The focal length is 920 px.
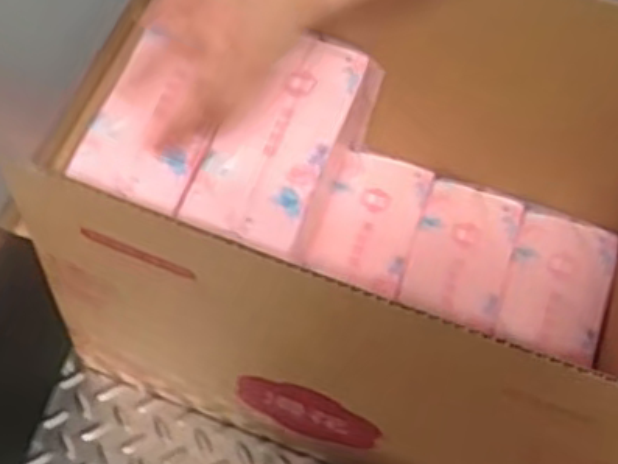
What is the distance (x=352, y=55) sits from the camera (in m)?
0.744

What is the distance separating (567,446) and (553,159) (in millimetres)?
276

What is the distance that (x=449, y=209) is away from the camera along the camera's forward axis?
0.836 metres

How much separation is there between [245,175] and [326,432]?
0.220 meters

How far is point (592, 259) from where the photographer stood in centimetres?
81.6

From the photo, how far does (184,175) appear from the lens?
675 mm

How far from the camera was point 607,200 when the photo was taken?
2.662ft

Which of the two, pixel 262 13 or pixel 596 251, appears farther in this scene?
pixel 596 251

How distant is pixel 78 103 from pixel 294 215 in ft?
0.615

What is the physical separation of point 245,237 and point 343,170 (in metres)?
0.198

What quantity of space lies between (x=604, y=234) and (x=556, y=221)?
42mm

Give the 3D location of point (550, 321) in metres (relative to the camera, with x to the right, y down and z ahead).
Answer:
(0.203, 0.075, 0.787)

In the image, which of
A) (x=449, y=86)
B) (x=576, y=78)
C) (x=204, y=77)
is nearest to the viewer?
(x=204, y=77)

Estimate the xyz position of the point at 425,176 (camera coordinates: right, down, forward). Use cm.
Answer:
(10.7, -5.1, 85.0)

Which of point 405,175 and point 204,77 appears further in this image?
point 405,175

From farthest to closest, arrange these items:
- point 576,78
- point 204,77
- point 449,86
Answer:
point 449,86
point 576,78
point 204,77

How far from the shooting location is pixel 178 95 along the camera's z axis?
583mm

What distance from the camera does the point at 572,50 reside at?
68.4 cm

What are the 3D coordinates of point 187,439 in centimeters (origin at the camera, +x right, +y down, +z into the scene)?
(-11.3, 19.4, 85.3)

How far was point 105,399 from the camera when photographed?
86.6 cm

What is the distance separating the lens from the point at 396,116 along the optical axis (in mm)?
830

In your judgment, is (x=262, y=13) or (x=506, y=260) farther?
(x=506, y=260)

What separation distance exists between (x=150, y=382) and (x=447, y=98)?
1.210 ft
